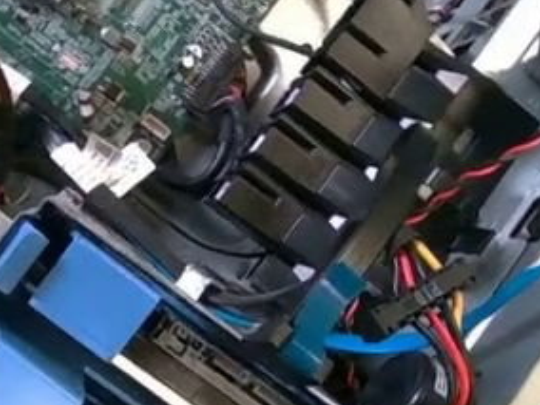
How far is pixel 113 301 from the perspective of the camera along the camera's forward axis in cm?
18.2

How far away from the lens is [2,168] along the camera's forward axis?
9.62 inches

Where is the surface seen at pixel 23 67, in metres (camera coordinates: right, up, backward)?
(-0.104, 0.057, -0.308)

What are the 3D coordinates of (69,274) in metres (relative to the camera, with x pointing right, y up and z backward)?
(-0.049, -0.018, -0.179)

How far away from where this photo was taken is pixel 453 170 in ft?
0.855

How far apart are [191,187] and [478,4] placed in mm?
132

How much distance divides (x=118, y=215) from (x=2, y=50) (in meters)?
0.105

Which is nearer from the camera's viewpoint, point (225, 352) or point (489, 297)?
point (225, 352)

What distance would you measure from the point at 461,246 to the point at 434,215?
0.048ft

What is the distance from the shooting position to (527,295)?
23.0cm

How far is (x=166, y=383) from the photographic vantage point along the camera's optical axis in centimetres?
19.1

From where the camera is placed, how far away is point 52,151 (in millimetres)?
258

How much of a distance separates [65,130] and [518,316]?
6.27 inches

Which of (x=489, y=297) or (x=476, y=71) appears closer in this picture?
(x=489, y=297)

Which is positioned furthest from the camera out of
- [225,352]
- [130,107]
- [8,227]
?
[130,107]

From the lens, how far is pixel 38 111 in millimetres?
261

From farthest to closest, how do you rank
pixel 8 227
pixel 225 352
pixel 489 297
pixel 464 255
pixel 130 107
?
1. pixel 130 107
2. pixel 464 255
3. pixel 489 297
4. pixel 225 352
5. pixel 8 227

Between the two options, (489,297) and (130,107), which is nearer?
(489,297)

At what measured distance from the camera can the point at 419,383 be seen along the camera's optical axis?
22.4cm

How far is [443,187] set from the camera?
0.832 feet

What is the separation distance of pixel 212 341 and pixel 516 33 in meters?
0.155

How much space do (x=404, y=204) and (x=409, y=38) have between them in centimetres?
11.0

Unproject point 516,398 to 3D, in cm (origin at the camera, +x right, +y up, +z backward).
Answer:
(6.0, -4.9, -19.5)
